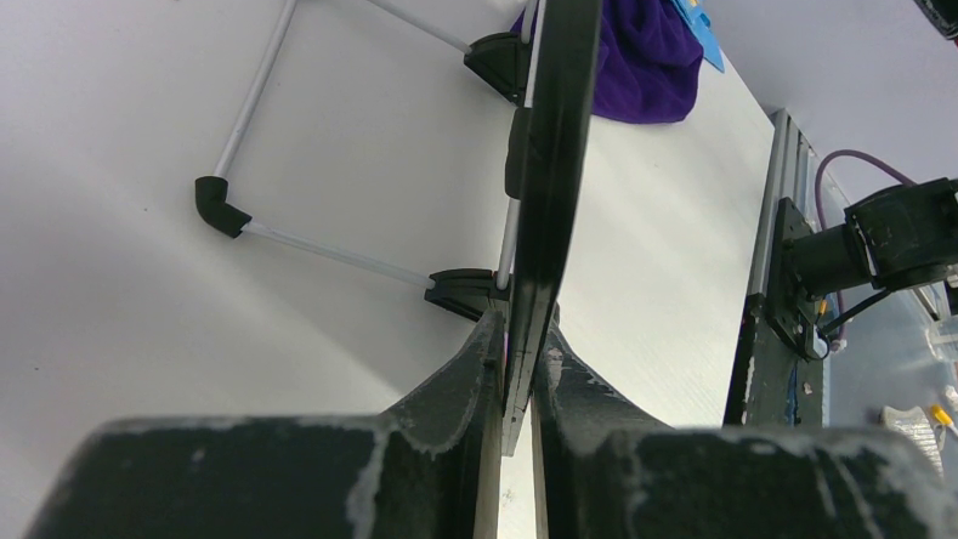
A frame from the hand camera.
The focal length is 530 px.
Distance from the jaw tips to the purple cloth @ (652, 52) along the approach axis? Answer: Still 0.334 metres.
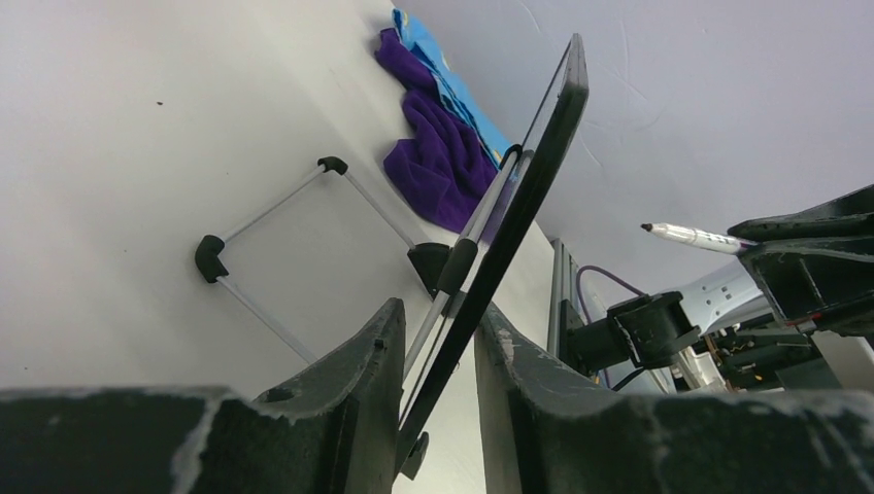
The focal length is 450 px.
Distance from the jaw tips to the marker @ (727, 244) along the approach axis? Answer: Still 0.074 metres.
